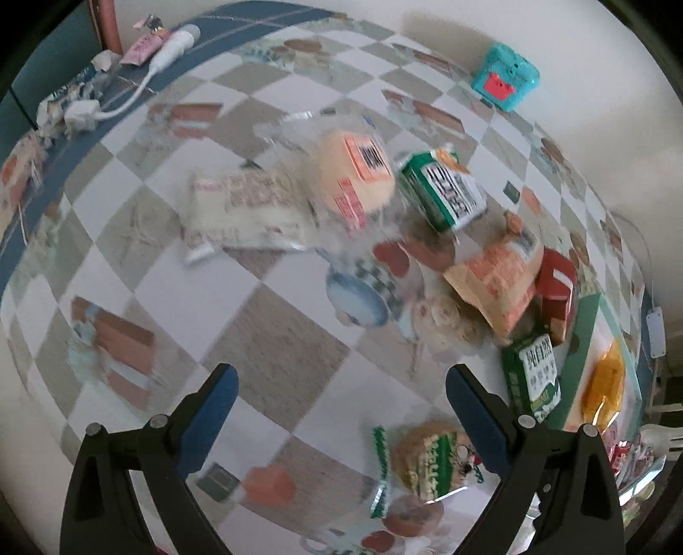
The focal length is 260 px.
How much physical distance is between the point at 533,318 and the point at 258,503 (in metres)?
0.249

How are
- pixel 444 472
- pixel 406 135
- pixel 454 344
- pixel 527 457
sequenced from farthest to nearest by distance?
pixel 406 135 > pixel 454 344 > pixel 444 472 > pixel 527 457

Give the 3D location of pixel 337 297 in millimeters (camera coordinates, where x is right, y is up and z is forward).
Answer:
(-2, -2, 156)

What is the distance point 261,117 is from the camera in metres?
0.177

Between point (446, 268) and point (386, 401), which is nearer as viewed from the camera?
point (386, 401)

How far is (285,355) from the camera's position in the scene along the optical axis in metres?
0.143

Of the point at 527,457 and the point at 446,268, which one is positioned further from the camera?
the point at 446,268

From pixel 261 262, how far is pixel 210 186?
0.192 ft

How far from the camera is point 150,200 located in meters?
0.146

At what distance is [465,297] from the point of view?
155 millimetres

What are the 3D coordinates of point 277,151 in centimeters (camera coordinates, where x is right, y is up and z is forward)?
(-4.7, 10.6, 17.2)

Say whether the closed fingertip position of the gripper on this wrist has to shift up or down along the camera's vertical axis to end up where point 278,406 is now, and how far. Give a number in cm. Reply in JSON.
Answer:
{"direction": "down", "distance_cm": 2.9}

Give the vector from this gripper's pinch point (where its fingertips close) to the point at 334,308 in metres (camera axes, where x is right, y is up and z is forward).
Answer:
(-0.003, 0.026, 0.024)

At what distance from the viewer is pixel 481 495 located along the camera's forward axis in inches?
5.54

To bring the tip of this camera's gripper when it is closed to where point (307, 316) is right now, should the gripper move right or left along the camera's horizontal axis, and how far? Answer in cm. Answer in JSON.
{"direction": "left", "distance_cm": 1.9}

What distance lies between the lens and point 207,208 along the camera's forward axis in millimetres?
133

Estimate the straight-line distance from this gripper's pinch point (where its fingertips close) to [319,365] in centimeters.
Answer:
2.0

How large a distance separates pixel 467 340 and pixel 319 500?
14.4 cm

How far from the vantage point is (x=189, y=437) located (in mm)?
62

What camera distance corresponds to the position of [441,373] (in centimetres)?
15.7

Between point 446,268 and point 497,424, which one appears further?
point 446,268

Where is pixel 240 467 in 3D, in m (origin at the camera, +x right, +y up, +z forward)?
(-0.059, -0.102, 0.122)

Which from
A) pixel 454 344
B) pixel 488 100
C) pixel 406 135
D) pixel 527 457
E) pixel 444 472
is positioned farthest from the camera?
pixel 488 100

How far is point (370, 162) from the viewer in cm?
13.4

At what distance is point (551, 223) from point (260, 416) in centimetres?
32.6

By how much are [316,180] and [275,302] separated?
0.072 metres

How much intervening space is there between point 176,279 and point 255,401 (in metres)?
0.088
